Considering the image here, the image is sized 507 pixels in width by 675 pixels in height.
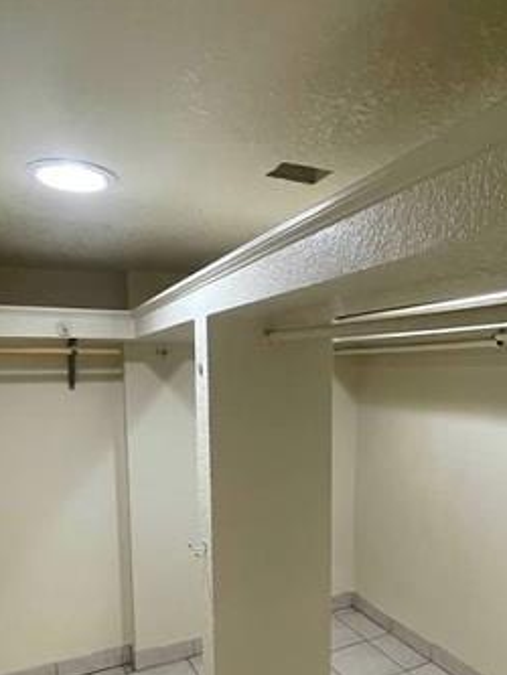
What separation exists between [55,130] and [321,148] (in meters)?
0.59

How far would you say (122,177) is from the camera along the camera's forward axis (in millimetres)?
1410

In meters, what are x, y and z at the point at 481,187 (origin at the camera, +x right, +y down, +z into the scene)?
(0.25, -0.16, 0.58)

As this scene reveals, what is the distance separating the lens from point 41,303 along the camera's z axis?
262cm

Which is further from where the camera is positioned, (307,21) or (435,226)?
(307,21)

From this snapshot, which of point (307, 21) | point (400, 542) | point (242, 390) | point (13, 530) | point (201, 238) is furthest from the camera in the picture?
point (400, 542)

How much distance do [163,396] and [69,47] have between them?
6.61 feet

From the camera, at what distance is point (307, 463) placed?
5.30 ft

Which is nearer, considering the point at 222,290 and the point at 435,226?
the point at 435,226

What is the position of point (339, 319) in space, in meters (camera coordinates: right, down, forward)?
(0.22, -0.03, 1.32)

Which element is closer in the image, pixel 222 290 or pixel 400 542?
pixel 222 290

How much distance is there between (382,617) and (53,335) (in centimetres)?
266

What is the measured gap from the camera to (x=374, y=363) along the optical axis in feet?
10.7

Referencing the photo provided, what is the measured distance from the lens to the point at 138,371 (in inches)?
106

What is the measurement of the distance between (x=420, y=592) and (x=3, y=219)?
2.82m

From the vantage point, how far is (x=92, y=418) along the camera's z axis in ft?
8.76

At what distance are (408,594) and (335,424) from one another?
3.82 feet

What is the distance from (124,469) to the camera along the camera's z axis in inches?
105

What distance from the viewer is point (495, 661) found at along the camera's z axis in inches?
88.1

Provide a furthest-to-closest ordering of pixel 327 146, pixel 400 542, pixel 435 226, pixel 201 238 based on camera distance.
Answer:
1. pixel 400 542
2. pixel 201 238
3. pixel 327 146
4. pixel 435 226

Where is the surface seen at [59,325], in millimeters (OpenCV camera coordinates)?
(-853, -32, 2251)

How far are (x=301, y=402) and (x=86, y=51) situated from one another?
107 centimetres

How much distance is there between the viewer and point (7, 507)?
2461 millimetres
